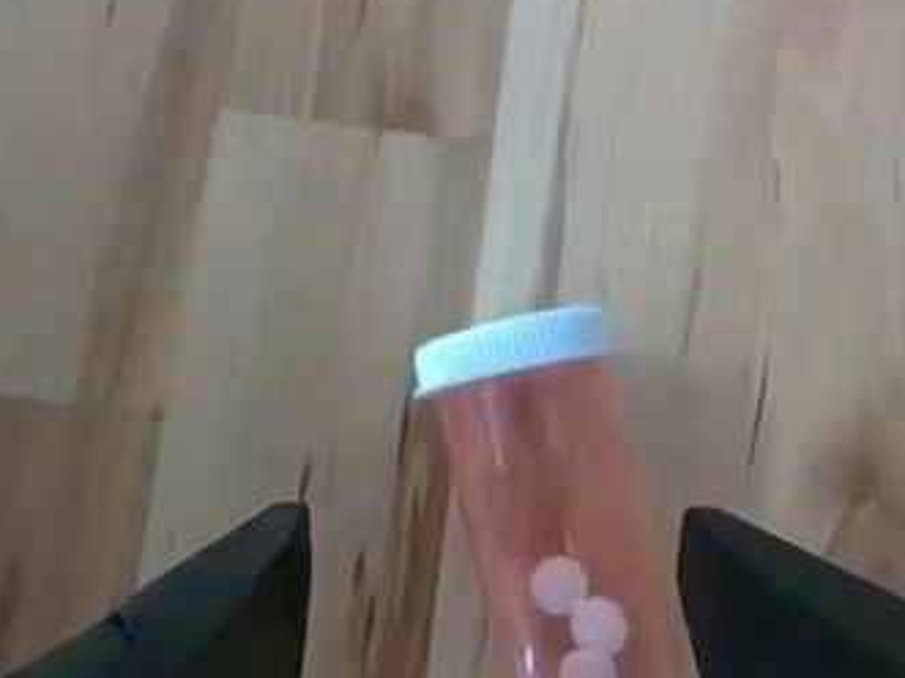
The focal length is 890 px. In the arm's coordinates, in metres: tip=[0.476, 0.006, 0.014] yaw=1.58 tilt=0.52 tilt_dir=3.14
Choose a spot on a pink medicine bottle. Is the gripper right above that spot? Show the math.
Pink medicine bottle: at (515, 373)
Going straight down, the gripper lands at: (501, 549)
Error right in the image ≈ 0.001 m
Error up in the image ≈ 0.024 m
Image right, in the arm's axes = (cos(yaw), sin(yaw)) = (cos(1.58), sin(1.58)) = (-0.009, 1.000)
Image up, in the arm's axes = (-sin(yaw), cos(yaw)) = (-1.000, -0.009)
Move = error right × image right + error up × image up = 0.001 × (-0.009, 1.000) + 0.024 × (-1.000, -0.009) = (-0.024, 0.001) m
New position = tip + move = (0.476, 0.006) + (-0.024, 0.001) = (0.452, 0.007) m
Distance to move = √((-0.024)² + 0.001²) = 0.024 m
Lined up (within 0.02 m)? 0.024 ≥ 0.02, so no
